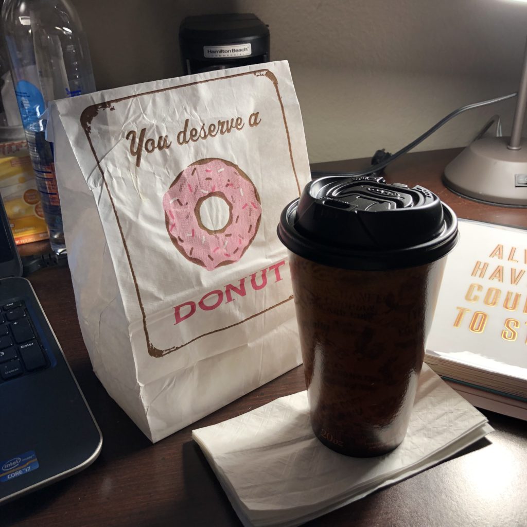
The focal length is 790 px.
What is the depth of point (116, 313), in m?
0.520
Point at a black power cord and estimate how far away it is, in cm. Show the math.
Pixel: (390, 157)
Opposite edges: (312, 176), (516, 92)
Size in the image = √((516 - 312)² + (176 - 92)²) = 221 px
Physical size ≈ 24.0 cm
Depth = focal length · physical size / size in the image = 790 · 24.0 / 221 = 85.8 cm
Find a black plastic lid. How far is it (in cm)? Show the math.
Pixel: (368, 225)
Opposite edges: (281, 220), (456, 228)
Size in the image = √((456 - 281)² + (228 - 220)²) = 175 px
Physical size ≈ 10.0 cm
Depth = focal length · physical size / size in the image = 790 · 10.0 / 175 = 45.1 cm
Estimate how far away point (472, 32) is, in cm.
88.1
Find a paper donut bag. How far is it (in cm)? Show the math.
Pixel: (181, 235)
Opposite edges: (179, 428), (184, 77)
Size in the image = √((184 - 179)² + (428 - 77)²) = 351 px
Physical size ≈ 23.8 cm
Depth = focal length · physical size / size in the image = 790 · 23.8 / 351 = 53.6 cm
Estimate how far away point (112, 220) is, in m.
0.504
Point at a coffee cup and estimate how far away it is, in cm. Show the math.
Pixel: (364, 303)
Opposite edges: (357, 455), (370, 178)
Size in the image = √((370 - 357)² + (455 - 178)²) = 277 px
Physical size ≈ 16.3 cm
Depth = focal length · physical size / size in the image = 790 · 16.3 / 277 = 46.5 cm
